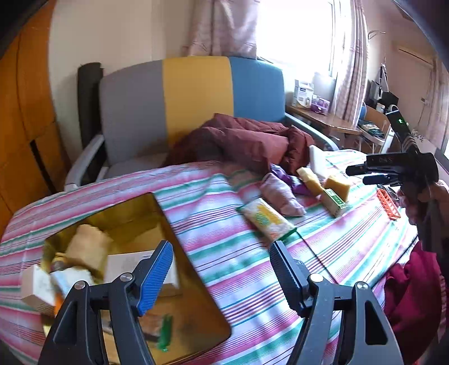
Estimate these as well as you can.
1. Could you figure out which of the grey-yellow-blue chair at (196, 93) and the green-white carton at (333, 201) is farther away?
The grey-yellow-blue chair.
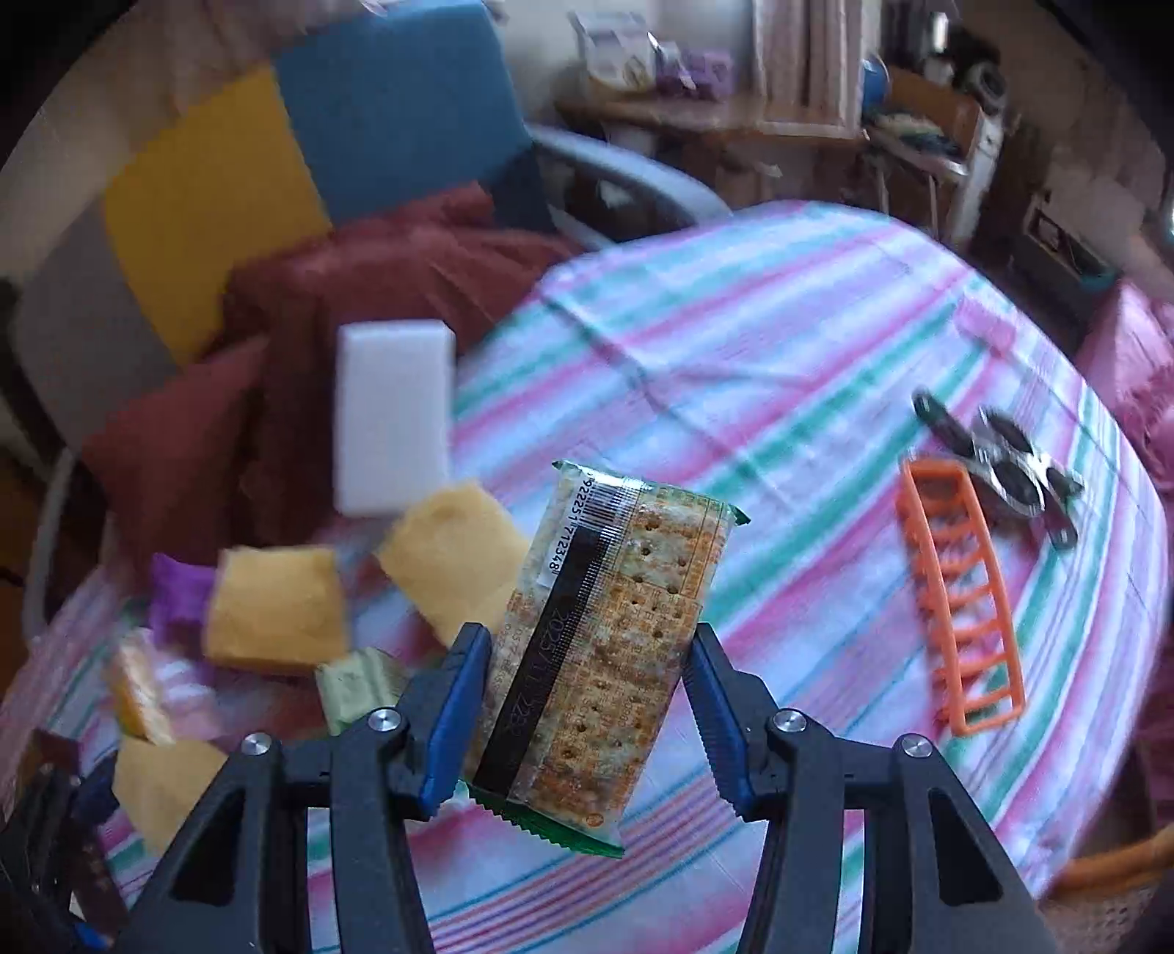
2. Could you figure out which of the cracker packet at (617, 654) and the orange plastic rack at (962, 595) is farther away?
The orange plastic rack.
